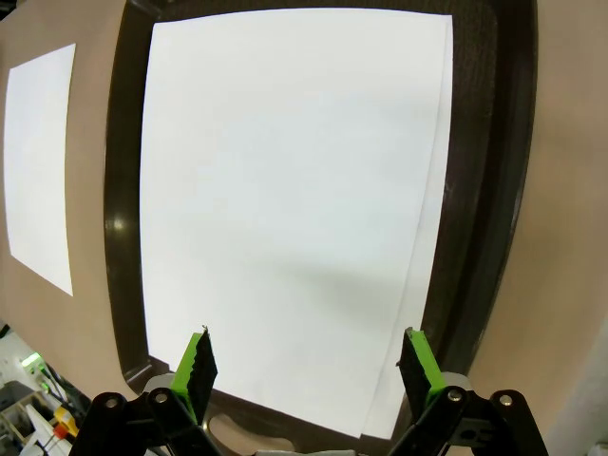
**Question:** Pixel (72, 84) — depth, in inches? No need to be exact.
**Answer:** About 11 inches

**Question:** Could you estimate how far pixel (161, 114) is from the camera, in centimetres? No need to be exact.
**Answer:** About 24 centimetres

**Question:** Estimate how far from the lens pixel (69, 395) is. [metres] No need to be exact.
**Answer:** About 0.66 metres

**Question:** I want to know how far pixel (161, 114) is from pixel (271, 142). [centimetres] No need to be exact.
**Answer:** About 10 centimetres

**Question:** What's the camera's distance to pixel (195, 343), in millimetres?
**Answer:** About 119 millimetres

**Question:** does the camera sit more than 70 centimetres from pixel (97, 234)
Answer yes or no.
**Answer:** No

